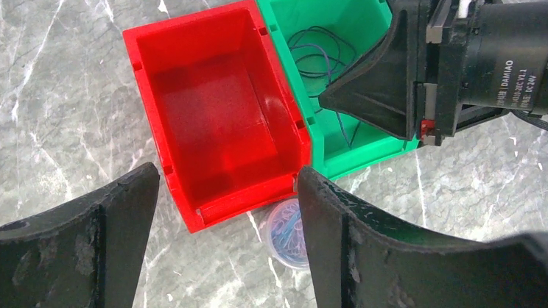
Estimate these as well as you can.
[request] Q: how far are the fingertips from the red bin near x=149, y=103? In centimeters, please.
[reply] About 13.1 centimetres.
